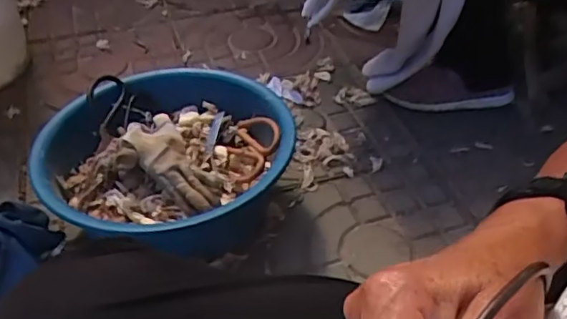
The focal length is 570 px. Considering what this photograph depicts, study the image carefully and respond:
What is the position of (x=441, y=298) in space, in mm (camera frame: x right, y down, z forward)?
(58, 52, 212)

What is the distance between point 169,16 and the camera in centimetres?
117.3

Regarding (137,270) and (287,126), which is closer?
(137,270)

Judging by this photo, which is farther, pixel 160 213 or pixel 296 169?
pixel 296 169

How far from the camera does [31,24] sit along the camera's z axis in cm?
121.7

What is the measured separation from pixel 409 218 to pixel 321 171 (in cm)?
14.7

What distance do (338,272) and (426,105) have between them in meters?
0.330

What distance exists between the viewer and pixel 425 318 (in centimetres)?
20.6

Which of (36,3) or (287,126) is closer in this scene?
(287,126)

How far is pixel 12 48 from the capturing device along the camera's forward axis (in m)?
1.040

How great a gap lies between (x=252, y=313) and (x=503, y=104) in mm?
736

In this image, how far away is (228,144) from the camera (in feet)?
2.604

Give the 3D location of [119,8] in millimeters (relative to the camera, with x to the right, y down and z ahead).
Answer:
(-349, -322, 1216)

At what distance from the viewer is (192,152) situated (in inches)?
30.69

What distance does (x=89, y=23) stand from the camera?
1.195 m

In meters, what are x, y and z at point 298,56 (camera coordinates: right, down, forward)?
(0.027, -0.187, 1.034)

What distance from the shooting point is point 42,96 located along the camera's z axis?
3.348 ft

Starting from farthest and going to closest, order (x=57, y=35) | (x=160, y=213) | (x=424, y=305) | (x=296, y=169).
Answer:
(x=57, y=35), (x=296, y=169), (x=160, y=213), (x=424, y=305)

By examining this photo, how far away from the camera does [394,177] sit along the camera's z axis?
84.0 cm

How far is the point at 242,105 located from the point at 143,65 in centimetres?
33.7

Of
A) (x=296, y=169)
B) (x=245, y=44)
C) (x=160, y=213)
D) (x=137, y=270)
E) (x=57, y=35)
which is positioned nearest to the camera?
(x=137, y=270)

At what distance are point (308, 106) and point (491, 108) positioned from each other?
29.1 cm

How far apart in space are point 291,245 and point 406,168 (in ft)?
0.736
